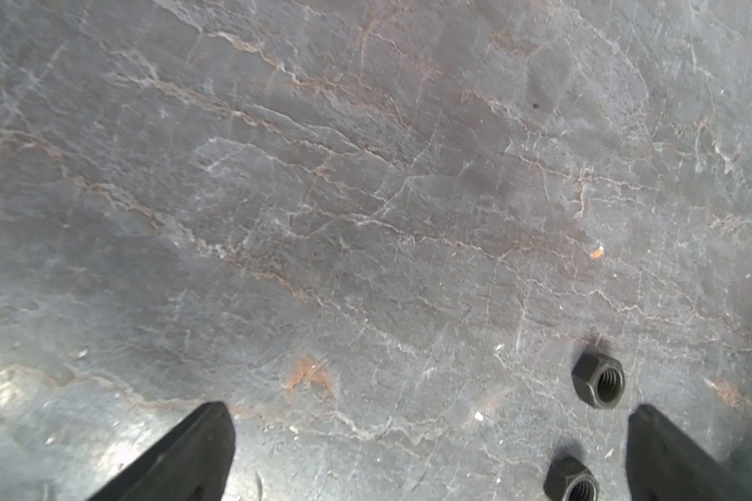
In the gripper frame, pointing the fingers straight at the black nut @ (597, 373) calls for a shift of 79 mm right and 56 mm down.
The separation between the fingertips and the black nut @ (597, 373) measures 117 mm.
